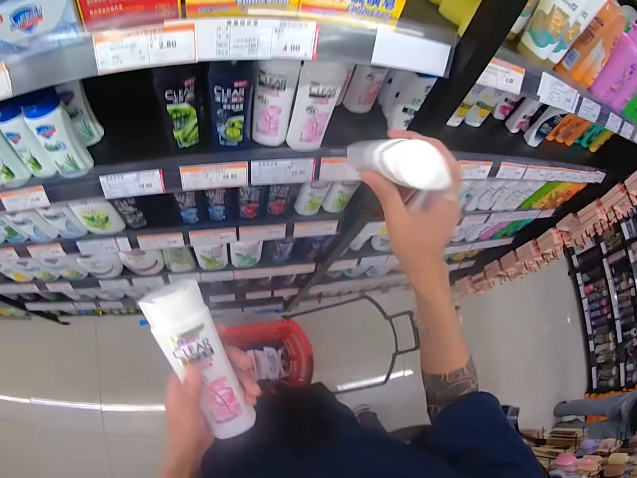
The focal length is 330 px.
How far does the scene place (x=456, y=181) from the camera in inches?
10.07

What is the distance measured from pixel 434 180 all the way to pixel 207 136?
31.0cm

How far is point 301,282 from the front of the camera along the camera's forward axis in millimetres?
1169

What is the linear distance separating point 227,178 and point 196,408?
1.012 feet

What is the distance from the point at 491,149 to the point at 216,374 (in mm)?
736

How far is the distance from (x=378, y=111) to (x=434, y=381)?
44.4 cm

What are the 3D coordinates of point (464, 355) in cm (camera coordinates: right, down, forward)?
(19.1, 14.5, 37.1)

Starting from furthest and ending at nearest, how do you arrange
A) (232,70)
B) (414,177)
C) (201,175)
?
1. (201,175)
2. (232,70)
3. (414,177)

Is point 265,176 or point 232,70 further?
point 265,176

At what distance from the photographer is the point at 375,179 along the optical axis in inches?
11.08

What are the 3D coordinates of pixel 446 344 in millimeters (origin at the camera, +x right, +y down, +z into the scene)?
(158, 124, 361)

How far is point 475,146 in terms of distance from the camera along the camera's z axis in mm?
663

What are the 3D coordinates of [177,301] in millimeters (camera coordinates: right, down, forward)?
(-117, 53, 255)

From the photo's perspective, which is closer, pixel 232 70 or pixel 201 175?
pixel 232 70

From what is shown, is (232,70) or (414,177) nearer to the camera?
(414,177)

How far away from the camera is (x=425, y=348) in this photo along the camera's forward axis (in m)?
0.389

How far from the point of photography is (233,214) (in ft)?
1.989

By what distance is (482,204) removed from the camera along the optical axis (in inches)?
32.41

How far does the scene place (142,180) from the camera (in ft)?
1.327

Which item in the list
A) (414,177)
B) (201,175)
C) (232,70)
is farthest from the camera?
(201,175)

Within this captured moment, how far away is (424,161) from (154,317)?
0.253 meters

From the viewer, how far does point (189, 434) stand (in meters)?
0.259

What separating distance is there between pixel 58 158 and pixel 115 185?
0.316ft
